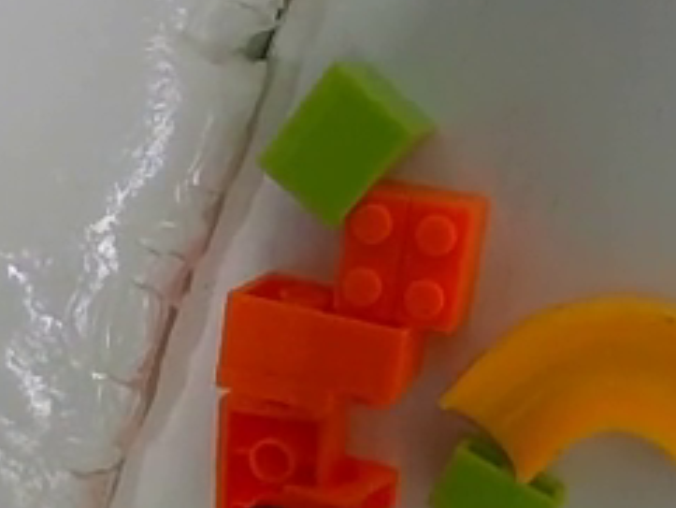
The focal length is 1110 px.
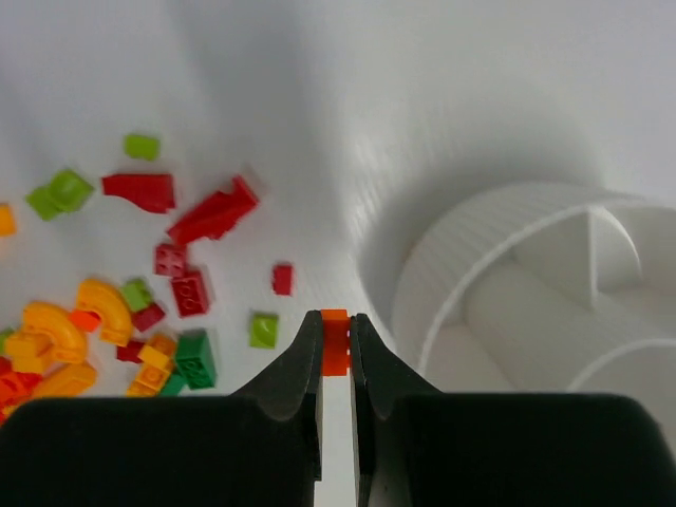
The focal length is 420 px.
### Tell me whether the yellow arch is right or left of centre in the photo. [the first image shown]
Right

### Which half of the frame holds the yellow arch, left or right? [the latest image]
Left

